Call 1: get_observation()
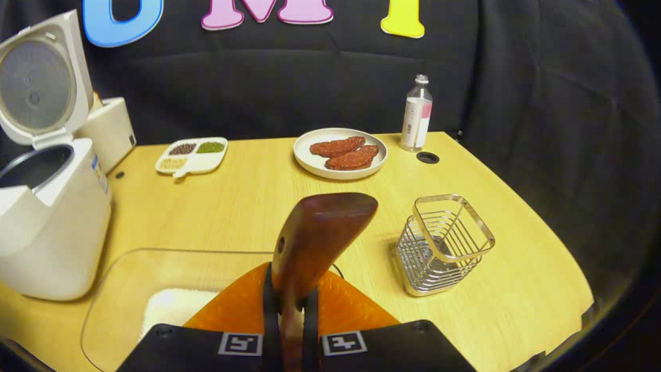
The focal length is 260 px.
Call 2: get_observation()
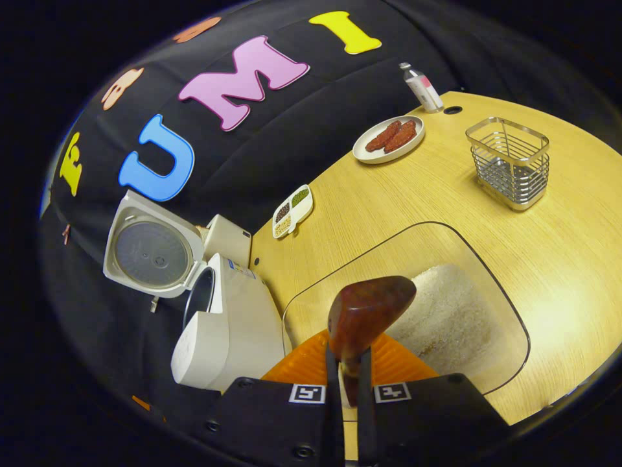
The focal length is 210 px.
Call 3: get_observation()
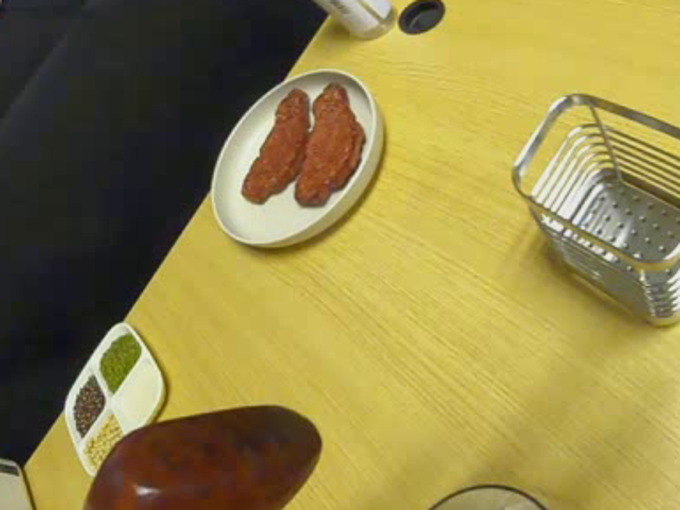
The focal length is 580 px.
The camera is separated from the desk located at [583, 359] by 0.327 m.
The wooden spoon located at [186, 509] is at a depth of 0.077 m.
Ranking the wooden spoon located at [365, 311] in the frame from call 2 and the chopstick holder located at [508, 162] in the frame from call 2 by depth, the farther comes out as the chopstick holder.
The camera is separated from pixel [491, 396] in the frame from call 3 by 0.353 m.
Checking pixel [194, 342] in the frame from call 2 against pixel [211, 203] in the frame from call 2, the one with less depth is pixel [194, 342] in the frame from call 2.
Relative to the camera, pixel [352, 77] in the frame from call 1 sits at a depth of 0.684 m.
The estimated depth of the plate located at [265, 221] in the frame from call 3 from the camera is 0.550 m.
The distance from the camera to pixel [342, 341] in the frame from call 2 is 0.088 m.
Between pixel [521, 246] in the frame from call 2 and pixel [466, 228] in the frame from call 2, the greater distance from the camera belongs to pixel [466, 228] in the frame from call 2.
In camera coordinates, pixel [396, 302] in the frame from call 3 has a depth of 0.432 m.
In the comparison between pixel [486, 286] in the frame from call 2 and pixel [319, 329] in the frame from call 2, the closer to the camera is pixel [486, 286] in the frame from call 2.
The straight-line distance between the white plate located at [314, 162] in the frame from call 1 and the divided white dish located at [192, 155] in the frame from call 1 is 0.274 m.
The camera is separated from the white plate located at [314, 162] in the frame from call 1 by 0.526 m.
